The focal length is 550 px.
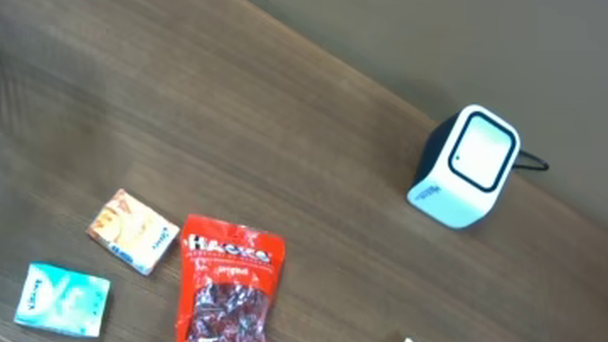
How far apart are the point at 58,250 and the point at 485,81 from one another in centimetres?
54.3

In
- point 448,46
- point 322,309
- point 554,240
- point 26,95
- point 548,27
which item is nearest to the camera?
point 26,95

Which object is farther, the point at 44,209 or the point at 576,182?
the point at 576,182

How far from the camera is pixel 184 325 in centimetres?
48.3

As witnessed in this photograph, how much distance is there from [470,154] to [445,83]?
11.4 centimetres

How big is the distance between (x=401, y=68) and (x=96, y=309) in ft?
1.620

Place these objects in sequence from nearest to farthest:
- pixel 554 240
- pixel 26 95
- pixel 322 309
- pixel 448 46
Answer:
pixel 26 95, pixel 322 309, pixel 448 46, pixel 554 240

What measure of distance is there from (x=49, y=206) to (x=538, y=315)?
23.74 inches

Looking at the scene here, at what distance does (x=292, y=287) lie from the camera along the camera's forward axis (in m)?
0.585

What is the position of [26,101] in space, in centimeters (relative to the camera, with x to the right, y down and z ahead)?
(-28.4, -7.2, 53.0)

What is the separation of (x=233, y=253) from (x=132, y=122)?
0.180 meters

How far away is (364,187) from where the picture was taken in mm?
683

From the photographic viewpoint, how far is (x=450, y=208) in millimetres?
689

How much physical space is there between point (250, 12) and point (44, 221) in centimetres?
37.8

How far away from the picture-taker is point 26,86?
21.13 inches

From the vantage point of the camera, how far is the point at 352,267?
2.066 ft

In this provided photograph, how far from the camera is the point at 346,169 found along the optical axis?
682 mm

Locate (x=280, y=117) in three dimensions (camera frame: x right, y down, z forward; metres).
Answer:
(-0.031, -0.064, 0.669)

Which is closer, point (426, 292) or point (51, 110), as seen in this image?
point (51, 110)

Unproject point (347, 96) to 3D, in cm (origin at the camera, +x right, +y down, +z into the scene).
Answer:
(5.3, -9.4, 73.1)

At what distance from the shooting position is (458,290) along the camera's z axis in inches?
26.98

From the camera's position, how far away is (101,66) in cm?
58.7
